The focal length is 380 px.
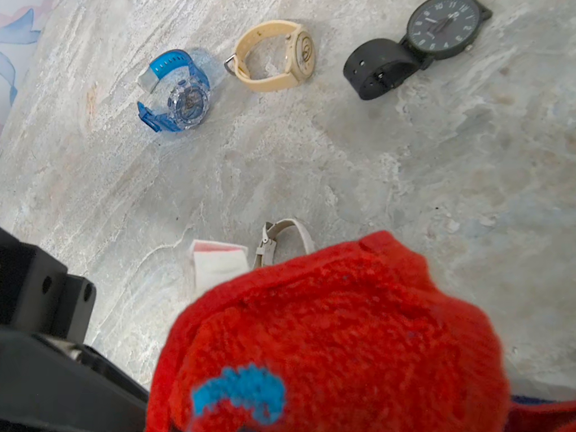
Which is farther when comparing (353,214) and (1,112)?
(1,112)

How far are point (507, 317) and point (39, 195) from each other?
474 millimetres

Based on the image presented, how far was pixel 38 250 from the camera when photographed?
0.396ft

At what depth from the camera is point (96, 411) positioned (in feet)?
0.31

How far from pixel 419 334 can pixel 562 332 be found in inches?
6.48

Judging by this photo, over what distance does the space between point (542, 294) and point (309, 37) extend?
0.21 m

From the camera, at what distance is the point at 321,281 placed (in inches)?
3.33

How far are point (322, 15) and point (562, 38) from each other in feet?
0.50

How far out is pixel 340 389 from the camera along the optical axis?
2.95 inches

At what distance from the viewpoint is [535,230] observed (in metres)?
0.22

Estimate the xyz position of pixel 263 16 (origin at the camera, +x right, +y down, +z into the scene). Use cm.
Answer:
(-2.5, -16.3, 33.8)

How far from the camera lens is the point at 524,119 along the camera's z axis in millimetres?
240

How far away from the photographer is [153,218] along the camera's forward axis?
335mm

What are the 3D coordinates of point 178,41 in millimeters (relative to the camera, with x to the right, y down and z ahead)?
(-114, -167, 380)

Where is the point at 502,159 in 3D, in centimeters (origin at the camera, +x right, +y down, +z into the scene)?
(11.5, -2.9, 23.9)

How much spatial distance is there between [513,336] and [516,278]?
28 millimetres

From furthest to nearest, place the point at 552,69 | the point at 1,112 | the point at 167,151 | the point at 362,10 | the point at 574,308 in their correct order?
the point at 1,112 > the point at 167,151 > the point at 362,10 > the point at 552,69 > the point at 574,308

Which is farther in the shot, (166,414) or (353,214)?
(353,214)

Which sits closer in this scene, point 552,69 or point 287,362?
point 287,362

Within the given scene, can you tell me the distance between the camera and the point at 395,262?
0.298 ft

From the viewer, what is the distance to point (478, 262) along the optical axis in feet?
0.75

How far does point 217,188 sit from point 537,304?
21.6 cm

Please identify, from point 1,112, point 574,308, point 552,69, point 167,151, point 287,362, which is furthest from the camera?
point 1,112
